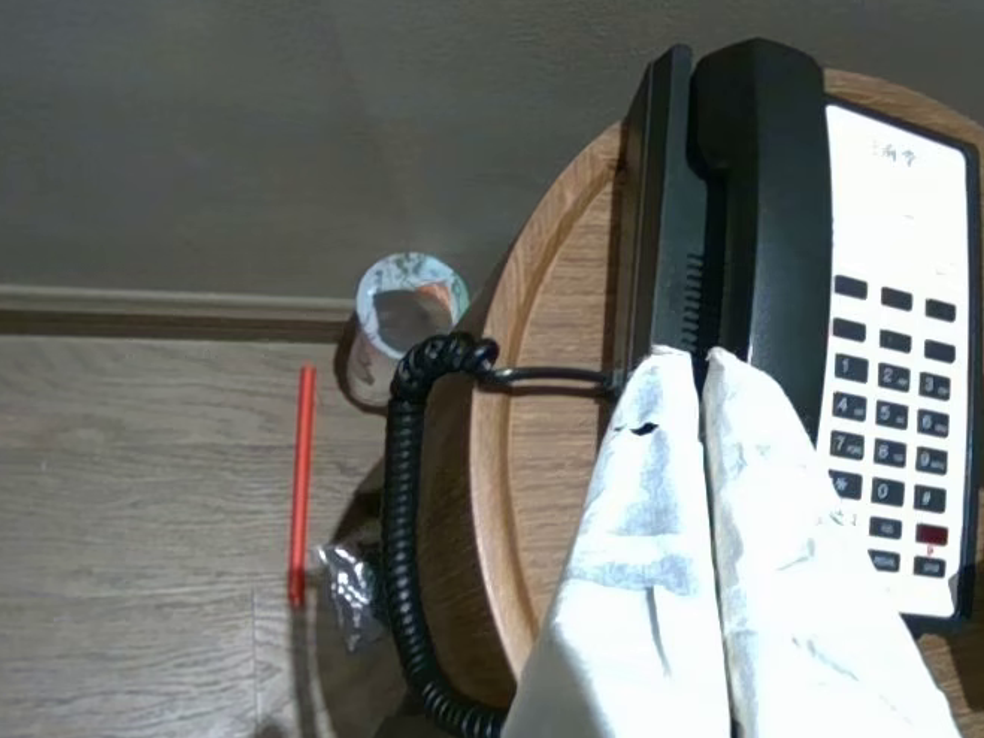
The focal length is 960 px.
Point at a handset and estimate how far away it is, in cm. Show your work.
Pixel: (759, 129)
Opposite edges: (707, 242), (831, 236)
Apparent size = √((831 − 707)² + (242 − 236)²) = 124 px
Real size ≈ 4.4 cm
Distance from the camera = focal length × real size / apparent size = 960 × 4.4 / 124 = 34.1 cm
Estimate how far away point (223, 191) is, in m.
0.698
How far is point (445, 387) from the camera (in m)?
0.373
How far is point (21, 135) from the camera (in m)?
0.599
